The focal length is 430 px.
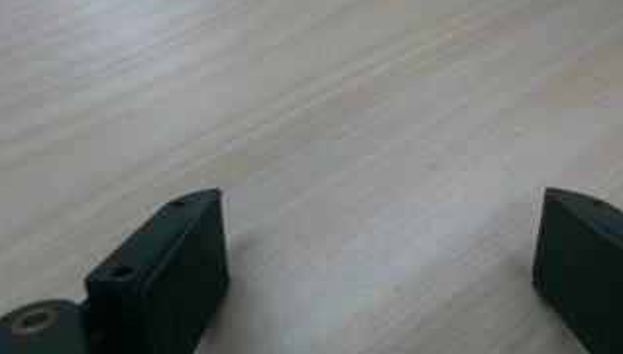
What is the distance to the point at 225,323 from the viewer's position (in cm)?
10.1

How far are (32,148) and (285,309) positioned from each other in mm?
88

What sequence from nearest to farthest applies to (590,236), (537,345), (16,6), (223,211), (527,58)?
(590,236), (537,345), (223,211), (527,58), (16,6)

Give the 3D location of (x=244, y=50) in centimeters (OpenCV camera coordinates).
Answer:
(-2.2, -4.2, 14.5)

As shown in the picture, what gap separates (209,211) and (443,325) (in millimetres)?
60

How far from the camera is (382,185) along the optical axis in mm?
117

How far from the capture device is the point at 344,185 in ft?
0.39

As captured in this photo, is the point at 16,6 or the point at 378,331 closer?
the point at 378,331

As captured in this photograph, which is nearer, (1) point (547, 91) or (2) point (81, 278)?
(2) point (81, 278)

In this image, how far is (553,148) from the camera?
0.395 feet

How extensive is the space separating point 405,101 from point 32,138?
0.11m

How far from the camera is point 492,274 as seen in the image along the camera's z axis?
103 millimetres

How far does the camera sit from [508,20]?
0.484ft

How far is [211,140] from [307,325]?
0.06 metres

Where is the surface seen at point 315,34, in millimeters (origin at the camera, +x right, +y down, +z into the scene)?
(2, -49, 148)

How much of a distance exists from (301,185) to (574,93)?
93 mm

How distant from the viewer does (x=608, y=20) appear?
0.15 meters

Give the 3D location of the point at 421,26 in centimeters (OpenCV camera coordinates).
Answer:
(3.9, -5.3, 14.8)

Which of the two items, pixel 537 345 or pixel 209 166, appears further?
pixel 209 166

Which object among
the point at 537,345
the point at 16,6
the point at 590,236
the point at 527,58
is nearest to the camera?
the point at 590,236

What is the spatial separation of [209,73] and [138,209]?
0.05 metres

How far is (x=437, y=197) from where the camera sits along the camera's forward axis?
4.51 inches

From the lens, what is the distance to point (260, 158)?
12.4 centimetres
